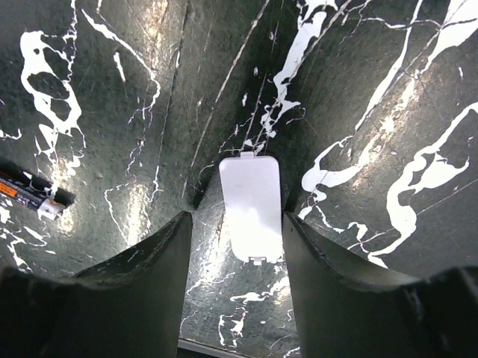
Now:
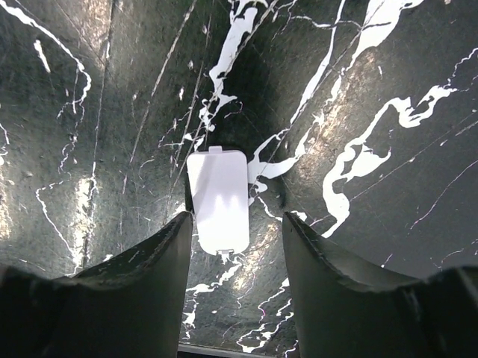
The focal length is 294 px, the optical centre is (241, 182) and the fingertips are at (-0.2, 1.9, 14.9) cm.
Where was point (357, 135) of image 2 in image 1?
[429, 143]
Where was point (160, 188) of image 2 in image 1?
[217, 193]
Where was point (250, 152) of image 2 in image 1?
[311, 159]
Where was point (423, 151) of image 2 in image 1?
out of view
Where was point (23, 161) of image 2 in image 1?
[96, 163]
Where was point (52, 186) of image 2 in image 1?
[119, 188]
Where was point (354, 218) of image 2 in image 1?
[421, 234]
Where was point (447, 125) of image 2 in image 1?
out of view
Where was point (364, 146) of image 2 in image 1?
[437, 155]
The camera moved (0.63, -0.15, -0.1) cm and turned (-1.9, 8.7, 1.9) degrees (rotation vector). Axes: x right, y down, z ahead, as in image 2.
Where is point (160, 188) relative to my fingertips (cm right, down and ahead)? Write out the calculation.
In image 1: (217, 193)
Lens distortion: small, but the point shifts too little to triangulate reliably
Estimated depth ≈ 14.5 cm
Right of the camera = (x - centre x) · depth / focal length = (160 - 241) · 14.5 / 294 = -4.0 cm
Down from the camera = (y - centre y) · depth / focal length = (188 - 182) · 14.5 / 294 = 0.3 cm
Offset = (right, down, depth) - fingertips = (-4.0, 0.3, 14.5) - (-0.2, 1.9, 14.9) = (-3.8, -1.6, -0.4) cm
Between the fingers? maybe
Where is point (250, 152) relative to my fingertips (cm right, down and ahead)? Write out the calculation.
In image 1: (311, 159)
Lens distortion: small
Corrected for the turn = (311, 159) rotated by (1.9, -8.7, -1.9) degrees = (264, 148)
Shift in x = 264 - 250 = 14 px
Pixels from centre = 264 - 241 = 23 px
Depth = (focal length · move right - pixels from centre · move ahead) / shift = (294 · 0.63 - 23 · (-0.1)) / 14 = (185.22 - (-2.3)) / 14 = 187.52 / 14 = 13.4 cm
Right of the camera = (x - centre x) · depth / focal length = (250 - 241) · 13.4 / 294 = 0.4 cm
Down from the camera = (y - centre y) · depth / focal length = (152 - 182) · 13.4 / 294 = -1.4 cm
Offset = (right, down, depth) - fingertips = (0.4, -1.4, 13.4) - (-0.2, 1.9, 14.9) = (0.6, -3.3, -1.5) cm
Between the fingers? no
